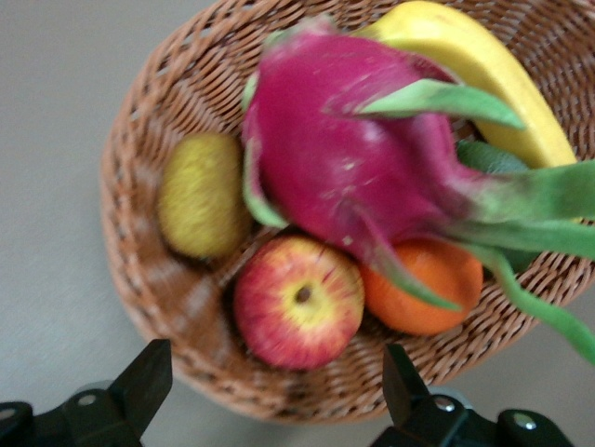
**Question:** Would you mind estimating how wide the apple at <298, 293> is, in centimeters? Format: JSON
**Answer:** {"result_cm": 6.6}

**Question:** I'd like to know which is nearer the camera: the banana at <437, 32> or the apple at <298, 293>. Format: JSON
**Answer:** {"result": "apple"}

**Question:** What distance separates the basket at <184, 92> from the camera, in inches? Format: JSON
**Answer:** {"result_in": 7.7}

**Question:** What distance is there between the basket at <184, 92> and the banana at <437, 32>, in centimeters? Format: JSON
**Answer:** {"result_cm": 15.3}

